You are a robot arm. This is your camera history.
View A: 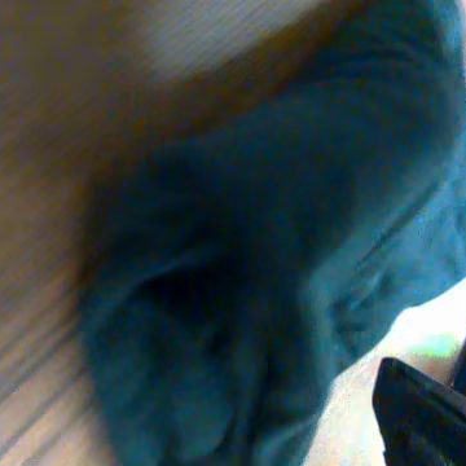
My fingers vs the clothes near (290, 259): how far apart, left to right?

0.030 m right.

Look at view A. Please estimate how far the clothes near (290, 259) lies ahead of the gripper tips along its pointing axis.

0.034 m.

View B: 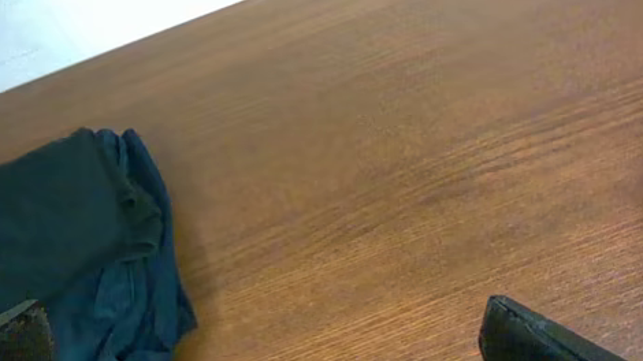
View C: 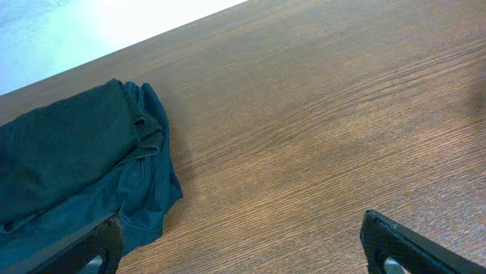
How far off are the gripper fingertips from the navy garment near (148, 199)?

0.164 m.

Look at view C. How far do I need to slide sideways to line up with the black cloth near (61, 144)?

0.196 m left.

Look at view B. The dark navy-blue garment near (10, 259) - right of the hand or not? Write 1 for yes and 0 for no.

0

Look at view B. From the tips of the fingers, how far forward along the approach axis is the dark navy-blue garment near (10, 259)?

0.166 m.

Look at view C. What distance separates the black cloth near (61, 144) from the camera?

0.264 m.

